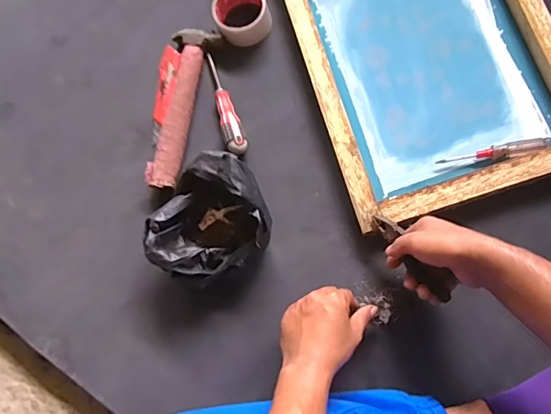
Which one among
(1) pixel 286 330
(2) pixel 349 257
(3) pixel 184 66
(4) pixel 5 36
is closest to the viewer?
(1) pixel 286 330

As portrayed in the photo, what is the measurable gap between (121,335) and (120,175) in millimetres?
234

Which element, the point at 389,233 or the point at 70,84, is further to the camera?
the point at 70,84

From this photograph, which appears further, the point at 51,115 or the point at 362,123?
the point at 51,115

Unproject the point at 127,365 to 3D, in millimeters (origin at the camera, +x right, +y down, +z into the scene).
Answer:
(-195, 215, 677)

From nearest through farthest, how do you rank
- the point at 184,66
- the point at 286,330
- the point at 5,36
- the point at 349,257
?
the point at 286,330, the point at 349,257, the point at 184,66, the point at 5,36

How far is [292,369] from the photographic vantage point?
0.519 meters

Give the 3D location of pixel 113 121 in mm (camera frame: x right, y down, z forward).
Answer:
(-247, -138, 759)

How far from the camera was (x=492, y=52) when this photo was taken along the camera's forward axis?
0.652 meters

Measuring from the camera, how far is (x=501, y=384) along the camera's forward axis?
583 millimetres

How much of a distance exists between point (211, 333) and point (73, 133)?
382mm

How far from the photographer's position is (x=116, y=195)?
0.739 meters

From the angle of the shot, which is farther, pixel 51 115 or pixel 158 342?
pixel 51 115

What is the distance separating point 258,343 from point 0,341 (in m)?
0.390

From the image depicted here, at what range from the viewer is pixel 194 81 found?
0.726 m

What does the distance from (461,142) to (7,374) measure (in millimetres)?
745

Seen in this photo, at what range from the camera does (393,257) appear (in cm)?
55.8

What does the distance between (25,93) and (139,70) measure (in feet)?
0.602

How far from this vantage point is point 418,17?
68.9 cm

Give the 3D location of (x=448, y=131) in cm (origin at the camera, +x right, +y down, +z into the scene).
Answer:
(25.8, -11.2, 63.7)

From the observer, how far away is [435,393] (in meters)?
0.594

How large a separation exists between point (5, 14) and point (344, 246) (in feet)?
2.267

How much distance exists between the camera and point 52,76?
2.586 feet
